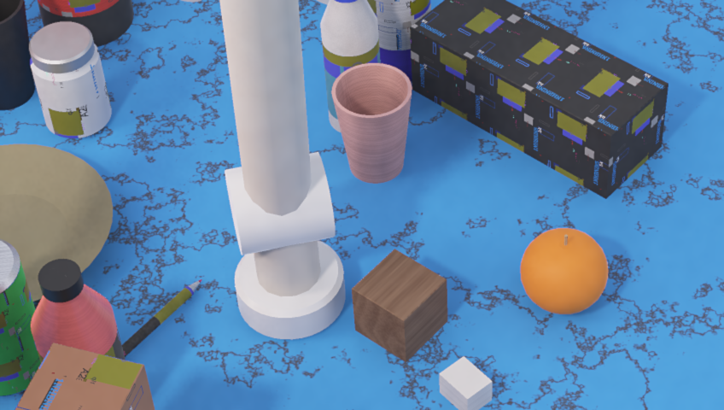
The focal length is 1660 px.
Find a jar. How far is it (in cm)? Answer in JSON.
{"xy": [69, 79], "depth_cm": 144.2}
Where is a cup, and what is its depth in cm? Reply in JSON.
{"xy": [378, 133], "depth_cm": 138.8}
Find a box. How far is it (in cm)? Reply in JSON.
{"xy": [540, 90], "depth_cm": 140.0}
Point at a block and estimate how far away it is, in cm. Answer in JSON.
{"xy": [465, 385], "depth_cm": 125.9}
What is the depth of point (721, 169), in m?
1.432
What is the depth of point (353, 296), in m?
1.299
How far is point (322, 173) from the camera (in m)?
1.247
